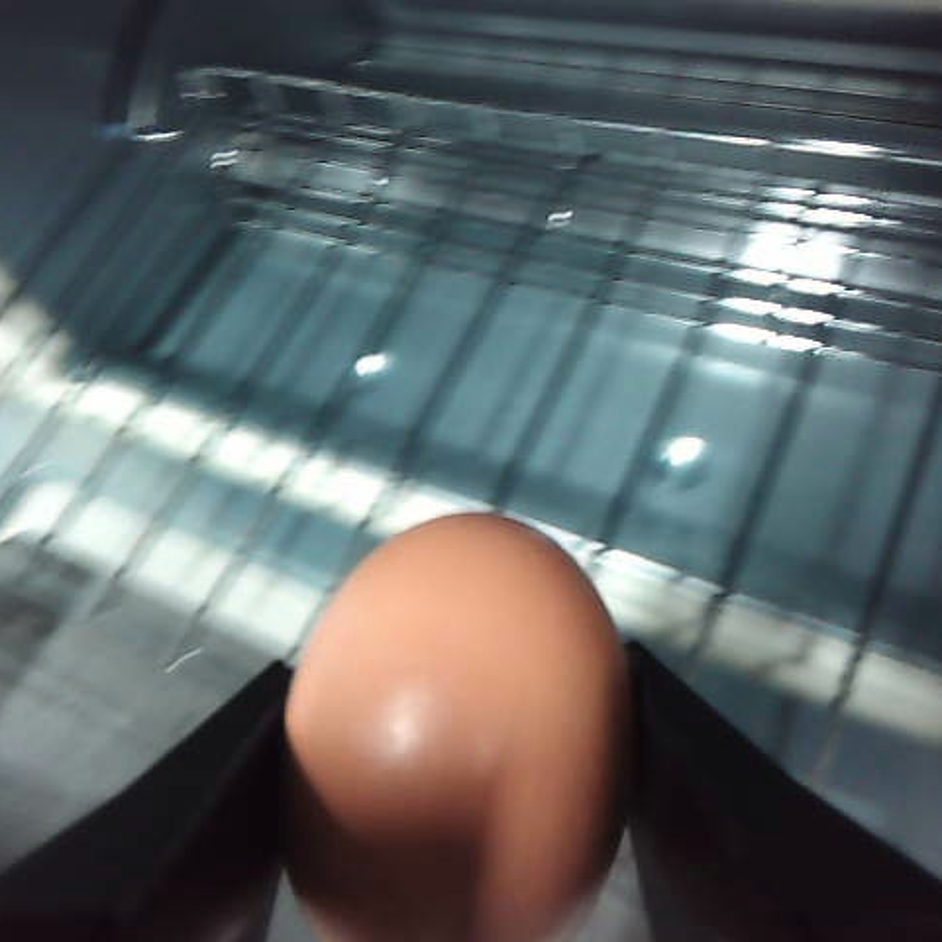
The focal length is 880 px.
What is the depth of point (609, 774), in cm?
9.6
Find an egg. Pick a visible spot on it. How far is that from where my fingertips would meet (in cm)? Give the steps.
Where the fingertips would meet: pixel (458, 680), depth ≈ 12.3 cm
Egg: pixel (456, 721), depth ≈ 9.3 cm
Ahead = object depth - fingertip depth = 9.3 - 12.3 = -3.0 cm
Right of the fingertips ≈ 0.0 cm
Down from the fingertips ≈ -0.3 cm
Total distance = √(ahead² + right² + down²) = √((-3.0)² + 0.0² + (-0.3)²) = 3.0 cm
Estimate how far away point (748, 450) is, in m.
0.237
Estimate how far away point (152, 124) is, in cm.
28.5
